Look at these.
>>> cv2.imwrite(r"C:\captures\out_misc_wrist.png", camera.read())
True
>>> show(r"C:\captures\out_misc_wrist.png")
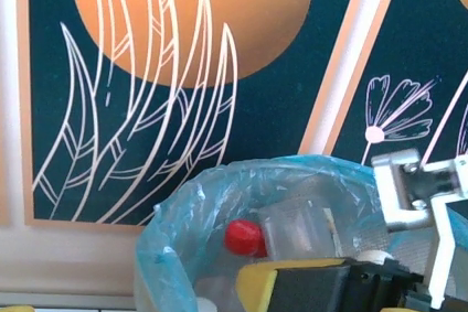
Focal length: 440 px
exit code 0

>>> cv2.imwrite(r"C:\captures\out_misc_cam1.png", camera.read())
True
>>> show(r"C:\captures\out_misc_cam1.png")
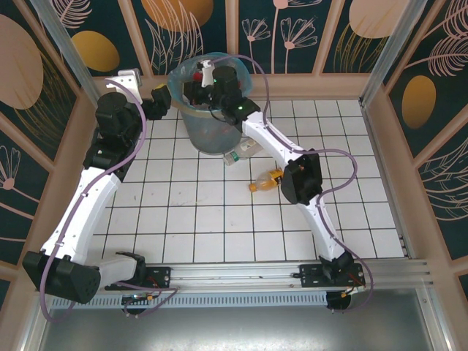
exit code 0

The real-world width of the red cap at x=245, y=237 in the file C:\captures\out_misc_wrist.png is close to 4 centimeters.
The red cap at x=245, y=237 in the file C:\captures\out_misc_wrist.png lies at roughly 38 centimeters from the camera.
